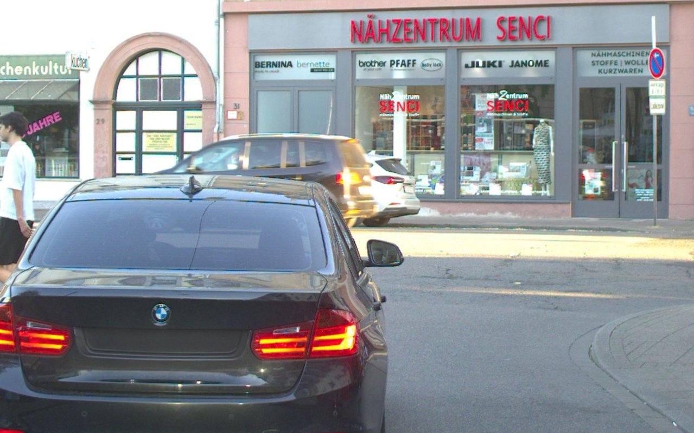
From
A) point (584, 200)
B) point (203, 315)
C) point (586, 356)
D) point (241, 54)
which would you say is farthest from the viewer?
point (241, 54)

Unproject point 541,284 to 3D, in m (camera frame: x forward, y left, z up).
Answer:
(20.46, -2.13, -0.74)

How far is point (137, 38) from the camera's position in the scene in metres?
42.0

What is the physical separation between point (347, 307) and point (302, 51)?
33.5m

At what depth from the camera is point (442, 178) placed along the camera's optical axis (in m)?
39.9

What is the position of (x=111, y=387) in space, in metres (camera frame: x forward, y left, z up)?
(7.09, 0.90, -0.65)

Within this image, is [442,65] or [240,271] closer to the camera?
[240,271]

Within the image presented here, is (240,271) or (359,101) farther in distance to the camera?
(359,101)

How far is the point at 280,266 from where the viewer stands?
757cm

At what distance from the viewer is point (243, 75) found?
4102cm

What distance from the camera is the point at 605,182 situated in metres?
38.3

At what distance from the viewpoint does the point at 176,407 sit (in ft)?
23.3

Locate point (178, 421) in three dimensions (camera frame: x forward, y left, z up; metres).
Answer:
(7.11, 0.64, -0.78)

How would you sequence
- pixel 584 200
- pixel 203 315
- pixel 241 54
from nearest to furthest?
pixel 203 315, pixel 584 200, pixel 241 54

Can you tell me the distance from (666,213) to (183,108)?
11238mm

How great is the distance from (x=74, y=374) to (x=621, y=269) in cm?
1608

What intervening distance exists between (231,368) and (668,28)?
31.6 meters

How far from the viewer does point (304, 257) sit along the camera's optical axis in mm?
7787

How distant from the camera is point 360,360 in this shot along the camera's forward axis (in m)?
7.31

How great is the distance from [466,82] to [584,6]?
9.79 feet

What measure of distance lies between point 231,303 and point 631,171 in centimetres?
3147

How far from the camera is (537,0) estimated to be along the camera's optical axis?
38415 millimetres

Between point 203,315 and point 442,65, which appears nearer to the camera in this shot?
point 203,315
